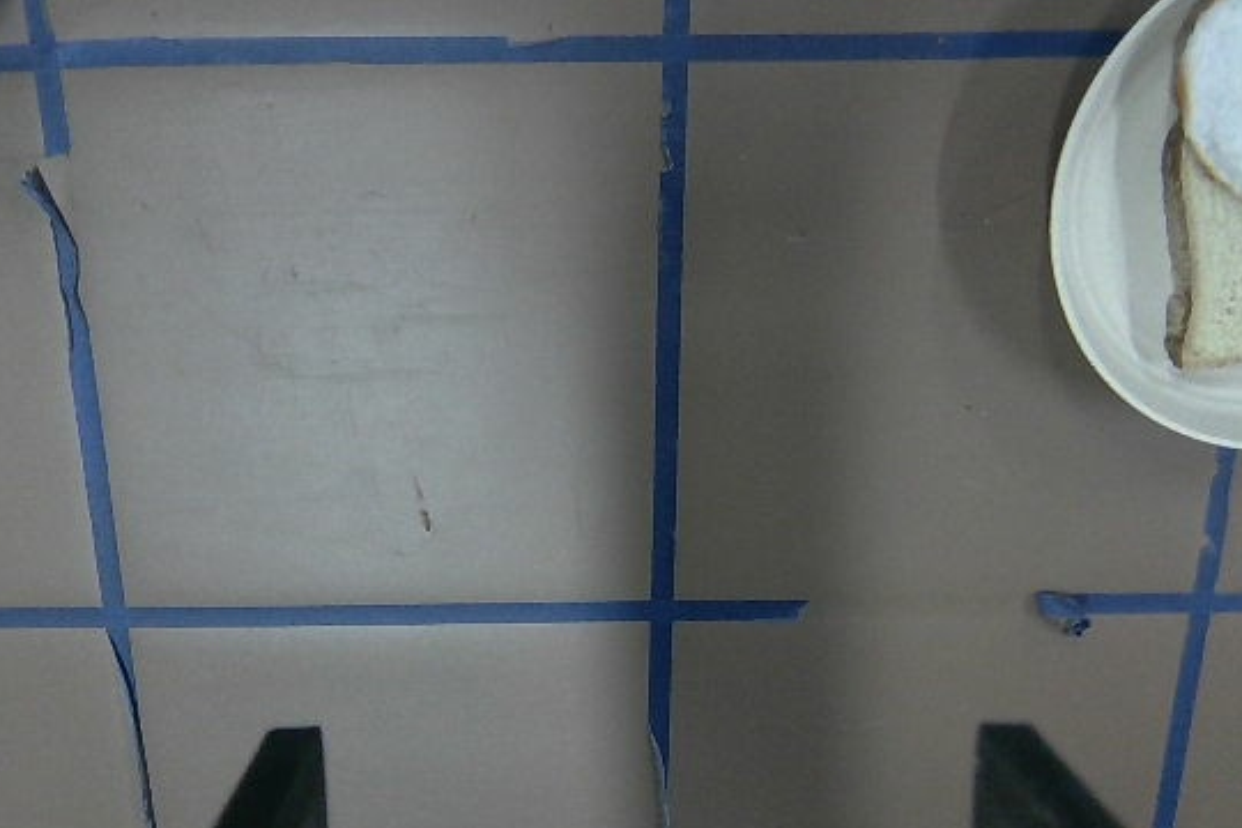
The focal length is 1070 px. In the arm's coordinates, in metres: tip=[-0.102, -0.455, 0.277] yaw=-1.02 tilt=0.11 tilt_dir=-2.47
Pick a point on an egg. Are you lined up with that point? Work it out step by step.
Egg: at (1233, 60)
Spot straight below the gripper: (582, 354)
Error right in the picture ~ 0.234 m
Error up in the picture ~ 0.110 m
Picture right, in the arm's axes = (cos(yaw), sin(yaw)) = (cos(-1.02), sin(-1.02)) = (0.523, -0.852)
Picture up, in the arm's axes = (-sin(yaw), cos(yaw)) = (0.852, 0.523)
Move = error right * picture right + error up * picture up = 0.234 * (0.523, -0.852) + 0.110 * (0.852, 0.523) = (0.216, -0.142) m
New position = tip + move = (-0.102, -0.455) + (0.216, -0.142) = (0.114, -0.597) m
Distance to move = sqrt(0.216**2 + (-0.142)**2) = 0.258 m
Lined up (within 0.02 m)? 0.258 >= 0.02, so no
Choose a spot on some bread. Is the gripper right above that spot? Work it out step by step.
Bread: at (1229, 240)
Spot straight below the gripper: (582, 354)
Error right in the picture ~ 0.246 m
Error up in the picture ~ 0.044 m
Picture right, in the arm's axes = (cos(yaw), sin(yaw)) = (cos(-1.02), sin(-1.02)) = (0.523, -0.852)
Picture up, in the arm's axes = (-sin(yaw), cos(yaw)) = (0.852, 0.523)
Move = error right * picture right + error up * picture up = 0.246 * (0.523, -0.852) + 0.044 * (0.852, 0.523) = (0.166, -0.187) m
New position = tip + move = (-0.102, -0.455) + (0.166, -0.187) = (0.064, -0.642) m
Distance to move = sqrt(0.166**2 + (-0.187)**2) = 0.250 m
Lined up (within 0.02 m)? 0.250 >= 0.02, so no
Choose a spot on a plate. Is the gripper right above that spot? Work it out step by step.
Plate: at (1112, 261)
Spot straight below the gripper: (582, 354)
Error right in the picture ~ 0.207 m
Error up in the picture ~ 0.036 m
Picture right, in the arm's axes = (cos(yaw), sin(yaw)) = (cos(-1.02), sin(-1.02)) = (0.523, -0.852)
Picture up, in the arm's axes = (-sin(yaw), cos(yaw)) = (0.852, 0.523)
Move = error right * picture right + error up * picture up = 0.207 * (0.523, -0.852) + 0.036 * (0.852, 0.523) = (0.139, -0.158) m
New position = tip + move = (-0.102, -0.455) + (0.139, -0.158) = (0.037, -0.613) m
Distance to move = sqrt(0.139**2 + (-0.158)**2) = 0.210 m
Lined up (within 0.02 m)? 0.210 >= 0.02, so no
